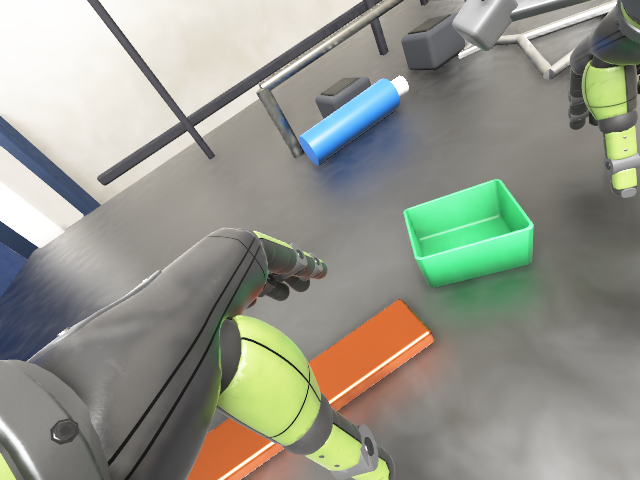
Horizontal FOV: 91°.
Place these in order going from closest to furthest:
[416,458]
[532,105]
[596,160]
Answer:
1. [416,458]
2. [596,160]
3. [532,105]

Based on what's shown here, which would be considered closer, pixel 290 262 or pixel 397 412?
pixel 290 262

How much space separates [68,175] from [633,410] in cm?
405.7

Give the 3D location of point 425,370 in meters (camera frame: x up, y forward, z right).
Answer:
(-0.111, 0.267, 0.090)

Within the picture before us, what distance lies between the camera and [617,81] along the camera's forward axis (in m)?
0.225

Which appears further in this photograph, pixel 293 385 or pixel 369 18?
pixel 369 18

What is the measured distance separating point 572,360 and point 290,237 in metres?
0.373

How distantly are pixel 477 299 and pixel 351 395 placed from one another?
0.474ft

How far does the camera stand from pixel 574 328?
0.787 ft

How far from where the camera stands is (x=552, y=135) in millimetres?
399

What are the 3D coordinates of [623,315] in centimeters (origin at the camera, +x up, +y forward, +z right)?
(-5.6, 23.2, 22.5)

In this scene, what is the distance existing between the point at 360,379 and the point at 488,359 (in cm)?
10.5

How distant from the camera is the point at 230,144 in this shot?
108.4 cm

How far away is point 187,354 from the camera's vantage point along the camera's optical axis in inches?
3.01

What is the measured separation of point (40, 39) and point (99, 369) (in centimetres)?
388.0

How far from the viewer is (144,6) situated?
9.314ft

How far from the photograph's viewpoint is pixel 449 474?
0.213 m

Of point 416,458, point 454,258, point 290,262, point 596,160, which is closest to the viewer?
point 290,262

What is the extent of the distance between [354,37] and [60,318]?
151.1 cm

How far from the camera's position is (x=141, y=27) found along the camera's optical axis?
9.483ft

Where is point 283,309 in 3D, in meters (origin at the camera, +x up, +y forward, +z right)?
(-0.088, 0.397, -0.046)

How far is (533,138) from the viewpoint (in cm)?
41.2

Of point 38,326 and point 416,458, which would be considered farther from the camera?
point 38,326
